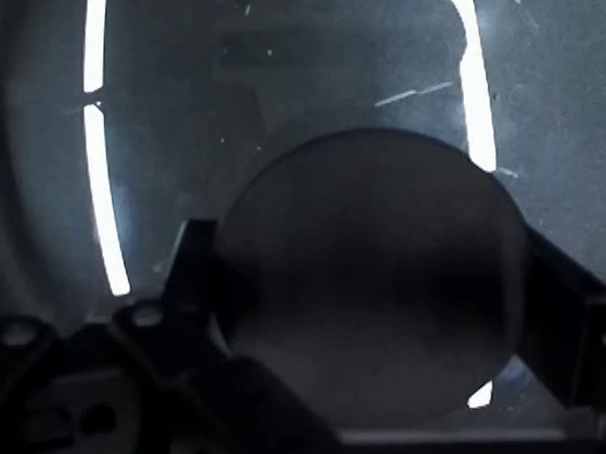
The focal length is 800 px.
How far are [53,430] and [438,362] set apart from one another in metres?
0.072

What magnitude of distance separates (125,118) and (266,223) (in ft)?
0.396

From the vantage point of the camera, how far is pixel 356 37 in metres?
0.248

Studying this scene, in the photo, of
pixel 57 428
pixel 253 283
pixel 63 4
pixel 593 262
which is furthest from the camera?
pixel 593 262

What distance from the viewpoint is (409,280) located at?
147 millimetres

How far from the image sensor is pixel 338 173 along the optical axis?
0.145m

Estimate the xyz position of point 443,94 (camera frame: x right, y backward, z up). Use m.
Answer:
(0.043, -0.253, 0.042)

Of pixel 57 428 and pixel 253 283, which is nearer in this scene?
pixel 57 428

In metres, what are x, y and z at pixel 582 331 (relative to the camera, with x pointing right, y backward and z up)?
(0.044, -0.134, -0.016)

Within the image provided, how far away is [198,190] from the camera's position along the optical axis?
0.840ft

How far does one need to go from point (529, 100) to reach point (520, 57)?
0.044 feet

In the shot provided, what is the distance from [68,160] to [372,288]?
14.0cm

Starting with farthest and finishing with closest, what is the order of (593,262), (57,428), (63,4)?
(593,262) → (63,4) → (57,428)

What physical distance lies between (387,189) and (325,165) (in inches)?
0.47

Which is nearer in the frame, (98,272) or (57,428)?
(57,428)

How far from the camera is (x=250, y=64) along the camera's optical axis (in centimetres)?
24.8

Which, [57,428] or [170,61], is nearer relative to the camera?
[57,428]

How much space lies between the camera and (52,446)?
109 mm

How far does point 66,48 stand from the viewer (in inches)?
9.52

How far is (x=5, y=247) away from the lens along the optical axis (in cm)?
25.2

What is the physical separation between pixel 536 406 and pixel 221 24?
0.483ft

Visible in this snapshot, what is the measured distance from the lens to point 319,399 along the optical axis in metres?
0.148

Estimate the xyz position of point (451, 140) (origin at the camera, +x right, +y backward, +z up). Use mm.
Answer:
(46, -256, 27)
